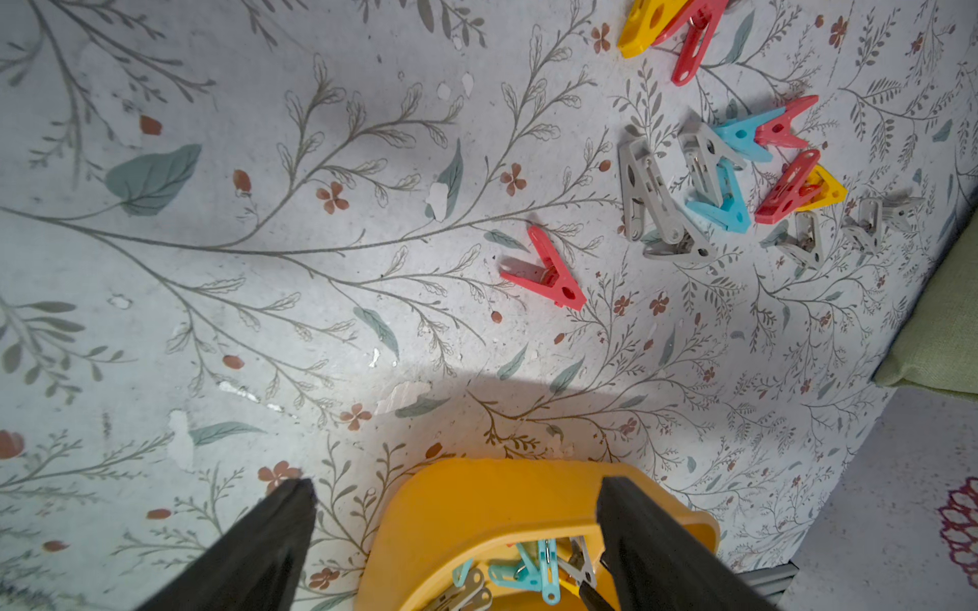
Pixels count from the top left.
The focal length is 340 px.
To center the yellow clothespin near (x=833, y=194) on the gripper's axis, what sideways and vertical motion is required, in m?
To center the yellow clothespin near (x=833, y=194) on the tool axis, the gripper moves 0.285 meters to the right and 0.040 meters up.

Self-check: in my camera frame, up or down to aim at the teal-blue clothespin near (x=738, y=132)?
Up from the camera's view.

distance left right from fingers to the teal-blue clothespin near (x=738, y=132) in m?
For the teal-blue clothespin near (x=738, y=132): 0.168 meters to the right.

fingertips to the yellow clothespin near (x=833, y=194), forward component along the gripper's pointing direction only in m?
Still 0.208 meters.

